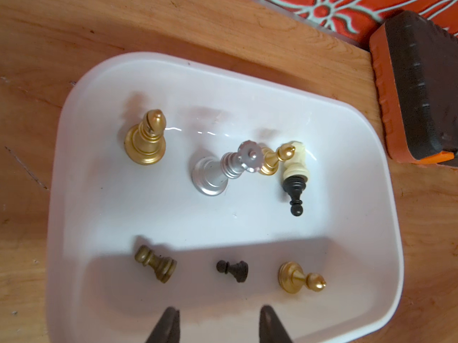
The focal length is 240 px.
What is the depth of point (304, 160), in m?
0.23
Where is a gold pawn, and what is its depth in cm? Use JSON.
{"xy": [302, 279], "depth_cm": 20.6}
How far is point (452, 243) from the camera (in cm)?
36.6
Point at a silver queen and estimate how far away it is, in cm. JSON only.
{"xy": [225, 168], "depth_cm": 16.0}
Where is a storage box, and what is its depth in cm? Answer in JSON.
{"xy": [241, 227], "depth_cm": 20.8}
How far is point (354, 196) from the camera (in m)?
0.23
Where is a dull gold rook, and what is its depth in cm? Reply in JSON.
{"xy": [157, 265], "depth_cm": 16.5}
